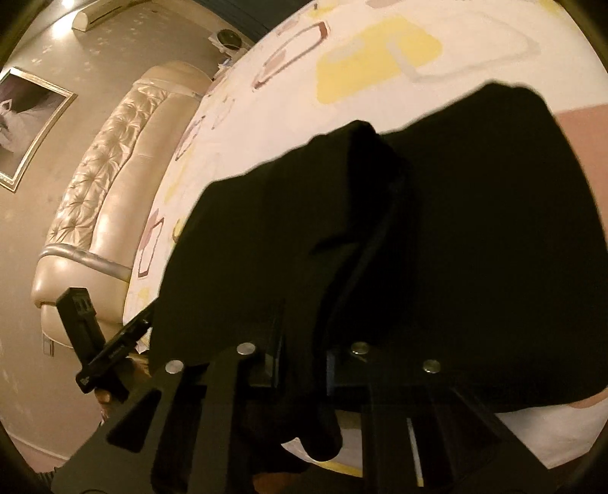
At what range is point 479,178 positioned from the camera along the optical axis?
104 mm

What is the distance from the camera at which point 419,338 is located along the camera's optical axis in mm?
99

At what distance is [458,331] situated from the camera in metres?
0.089

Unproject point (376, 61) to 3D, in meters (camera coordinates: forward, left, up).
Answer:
(0.210, -0.087, 0.224)

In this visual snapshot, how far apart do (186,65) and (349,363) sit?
2138 millimetres

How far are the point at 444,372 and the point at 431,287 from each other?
0.056m

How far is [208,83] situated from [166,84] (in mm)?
351

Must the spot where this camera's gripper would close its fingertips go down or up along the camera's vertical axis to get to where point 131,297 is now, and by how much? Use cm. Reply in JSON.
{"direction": "down", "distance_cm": 16.6}

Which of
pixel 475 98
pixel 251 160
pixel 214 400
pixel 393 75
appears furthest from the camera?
pixel 251 160

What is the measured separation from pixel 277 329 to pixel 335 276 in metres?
0.034

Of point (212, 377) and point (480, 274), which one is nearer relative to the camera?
point (212, 377)

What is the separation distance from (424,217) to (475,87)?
133mm

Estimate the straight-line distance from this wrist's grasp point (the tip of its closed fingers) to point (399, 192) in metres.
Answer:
0.089

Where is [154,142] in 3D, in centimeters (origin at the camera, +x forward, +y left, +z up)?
(104.7, 85.4, 58.8)

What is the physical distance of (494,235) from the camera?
3.60 inches

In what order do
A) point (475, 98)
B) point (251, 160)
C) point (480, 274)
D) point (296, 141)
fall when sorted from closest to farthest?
point (480, 274), point (475, 98), point (296, 141), point (251, 160)

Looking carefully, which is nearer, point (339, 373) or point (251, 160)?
point (339, 373)

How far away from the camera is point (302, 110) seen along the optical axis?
277 millimetres

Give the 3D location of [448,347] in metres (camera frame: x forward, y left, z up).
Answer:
(0.088, -0.068, -0.048)

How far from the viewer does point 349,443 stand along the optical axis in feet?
0.356

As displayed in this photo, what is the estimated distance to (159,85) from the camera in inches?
43.50

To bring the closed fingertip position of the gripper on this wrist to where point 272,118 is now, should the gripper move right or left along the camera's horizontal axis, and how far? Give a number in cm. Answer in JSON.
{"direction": "left", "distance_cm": 5.2}

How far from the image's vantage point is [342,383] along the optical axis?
6.2 cm

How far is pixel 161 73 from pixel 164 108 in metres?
0.388

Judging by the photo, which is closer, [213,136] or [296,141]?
[296,141]

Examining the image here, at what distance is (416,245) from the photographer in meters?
0.117

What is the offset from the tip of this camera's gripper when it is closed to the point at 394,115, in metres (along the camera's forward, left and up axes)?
(0.041, -0.077, 0.150)
